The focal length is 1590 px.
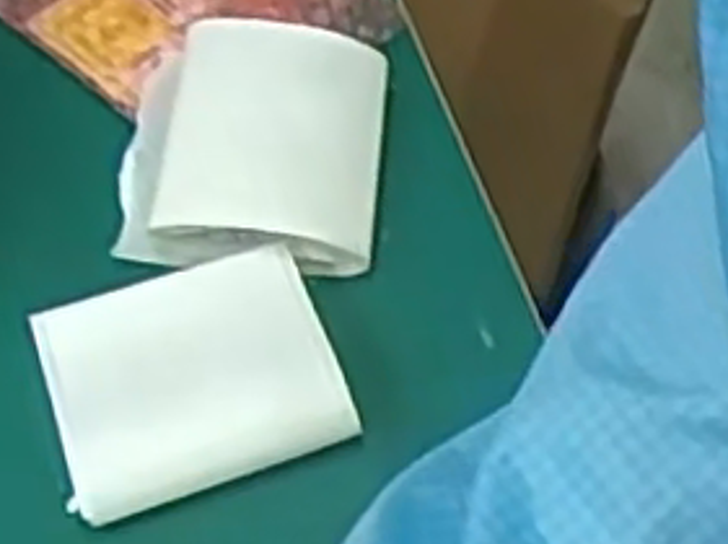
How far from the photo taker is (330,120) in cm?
72.4

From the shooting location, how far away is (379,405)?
65.9 centimetres

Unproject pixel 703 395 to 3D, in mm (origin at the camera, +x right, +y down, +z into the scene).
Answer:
(81, 29, 377)

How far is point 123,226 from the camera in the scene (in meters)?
0.71

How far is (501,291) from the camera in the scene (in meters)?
0.70

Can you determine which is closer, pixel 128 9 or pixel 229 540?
pixel 229 540

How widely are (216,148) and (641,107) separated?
106.1 centimetres

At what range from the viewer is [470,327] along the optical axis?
26.71 inches

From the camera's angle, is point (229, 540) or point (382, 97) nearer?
point (229, 540)

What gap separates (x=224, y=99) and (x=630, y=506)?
1.293 ft

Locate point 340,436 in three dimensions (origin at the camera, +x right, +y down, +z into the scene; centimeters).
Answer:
(-0.9, 6.7, 65.4)

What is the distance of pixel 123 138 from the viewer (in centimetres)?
75.1

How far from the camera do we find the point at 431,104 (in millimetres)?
754

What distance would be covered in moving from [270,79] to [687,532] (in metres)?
0.41

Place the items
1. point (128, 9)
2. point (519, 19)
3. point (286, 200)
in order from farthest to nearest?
point (519, 19), point (128, 9), point (286, 200)

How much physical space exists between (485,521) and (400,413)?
0.27 m

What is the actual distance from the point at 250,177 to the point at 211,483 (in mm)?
141

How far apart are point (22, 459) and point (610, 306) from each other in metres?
0.31

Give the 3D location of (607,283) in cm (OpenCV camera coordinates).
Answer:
(6.5, 0.3, 42.5)

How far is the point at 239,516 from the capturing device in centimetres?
63.5

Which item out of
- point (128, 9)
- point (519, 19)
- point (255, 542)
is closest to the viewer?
point (255, 542)

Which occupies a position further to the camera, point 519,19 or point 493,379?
point 519,19

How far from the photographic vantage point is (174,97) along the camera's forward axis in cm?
73.8
